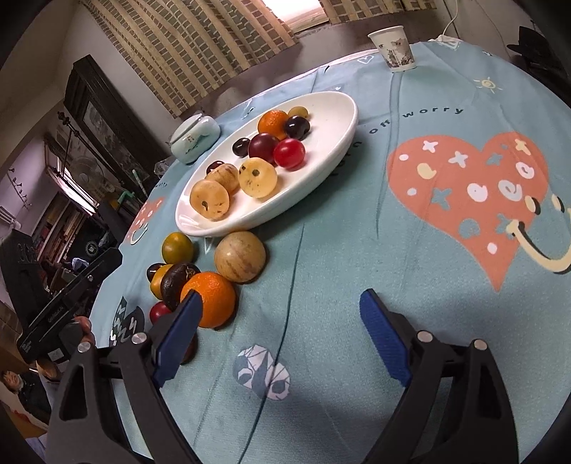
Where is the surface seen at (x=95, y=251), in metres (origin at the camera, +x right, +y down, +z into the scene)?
(-3.519, 0.344, 2.995)

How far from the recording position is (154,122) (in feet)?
4.193

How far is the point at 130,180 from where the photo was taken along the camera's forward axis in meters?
1.547

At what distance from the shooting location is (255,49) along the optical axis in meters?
0.720

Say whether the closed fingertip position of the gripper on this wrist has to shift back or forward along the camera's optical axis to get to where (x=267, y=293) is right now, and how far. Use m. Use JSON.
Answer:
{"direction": "forward", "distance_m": 0.024}

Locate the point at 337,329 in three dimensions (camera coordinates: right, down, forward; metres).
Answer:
(0.031, 0.055, 0.115)

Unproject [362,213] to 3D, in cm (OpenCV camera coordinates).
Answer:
(5.6, -1.4, 14.9)

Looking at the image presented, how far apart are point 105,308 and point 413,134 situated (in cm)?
54.9

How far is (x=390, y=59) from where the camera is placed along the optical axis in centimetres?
25.2

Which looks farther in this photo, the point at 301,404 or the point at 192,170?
the point at 192,170

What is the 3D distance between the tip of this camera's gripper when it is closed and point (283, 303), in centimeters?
1.8

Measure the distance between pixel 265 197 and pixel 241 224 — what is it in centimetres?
6.0

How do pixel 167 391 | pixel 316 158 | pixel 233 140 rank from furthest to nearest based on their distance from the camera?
pixel 233 140 > pixel 316 158 > pixel 167 391

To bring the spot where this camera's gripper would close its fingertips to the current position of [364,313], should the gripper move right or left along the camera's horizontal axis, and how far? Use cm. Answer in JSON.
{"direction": "right", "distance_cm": 4.1}

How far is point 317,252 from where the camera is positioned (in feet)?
0.498

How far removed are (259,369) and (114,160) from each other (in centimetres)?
202.6

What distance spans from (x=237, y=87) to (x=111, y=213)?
64.12 inches

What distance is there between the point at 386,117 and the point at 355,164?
0.293ft

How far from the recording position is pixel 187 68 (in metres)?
0.871

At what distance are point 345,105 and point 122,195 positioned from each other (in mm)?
1888

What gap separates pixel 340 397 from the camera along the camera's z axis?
8.9 cm

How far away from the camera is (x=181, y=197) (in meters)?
0.283

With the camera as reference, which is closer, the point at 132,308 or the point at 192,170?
the point at 132,308

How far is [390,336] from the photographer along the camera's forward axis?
7.3cm

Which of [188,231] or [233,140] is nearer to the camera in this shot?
[188,231]

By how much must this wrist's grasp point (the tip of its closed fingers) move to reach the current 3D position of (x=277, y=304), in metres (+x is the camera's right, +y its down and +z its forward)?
(-0.005, 0.012, 0.016)

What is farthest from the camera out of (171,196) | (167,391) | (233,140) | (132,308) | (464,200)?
(171,196)
